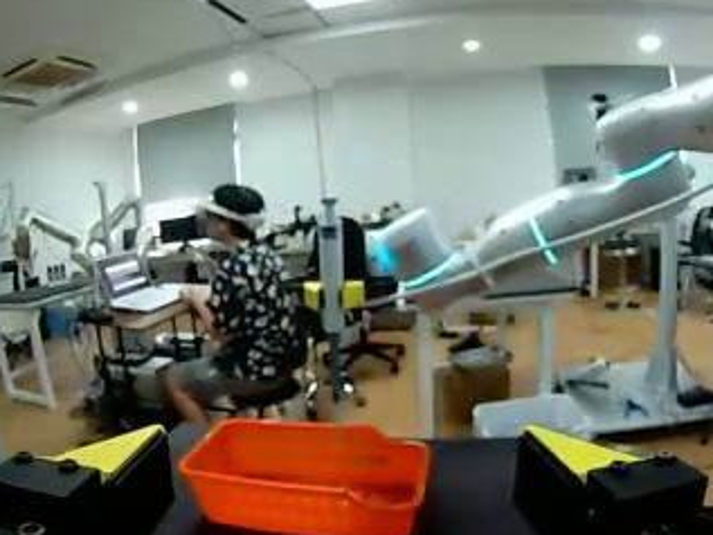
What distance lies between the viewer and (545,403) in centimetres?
178.7

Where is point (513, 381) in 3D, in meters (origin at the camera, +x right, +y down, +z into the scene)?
(0.975, 0.704, 2.789)

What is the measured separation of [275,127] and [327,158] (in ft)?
2.542

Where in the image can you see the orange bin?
(307, 475)

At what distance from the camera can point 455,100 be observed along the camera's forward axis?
499.7cm

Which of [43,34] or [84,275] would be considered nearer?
[43,34]

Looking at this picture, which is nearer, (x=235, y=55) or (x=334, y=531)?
(x=334, y=531)

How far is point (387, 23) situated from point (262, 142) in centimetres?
256.3

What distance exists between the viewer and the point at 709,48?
354.0cm

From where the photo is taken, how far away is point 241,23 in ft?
10.910

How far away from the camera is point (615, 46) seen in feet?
12.778

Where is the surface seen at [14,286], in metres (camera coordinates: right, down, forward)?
(-3.458, 0.212, 3.944)

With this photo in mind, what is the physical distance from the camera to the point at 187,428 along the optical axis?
820 mm

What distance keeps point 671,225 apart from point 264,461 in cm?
218.4

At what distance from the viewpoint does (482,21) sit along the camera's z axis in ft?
11.265

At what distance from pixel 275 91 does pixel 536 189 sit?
319.8 centimetres

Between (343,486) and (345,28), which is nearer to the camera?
(343,486)

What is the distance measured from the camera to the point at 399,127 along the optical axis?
5.117 meters
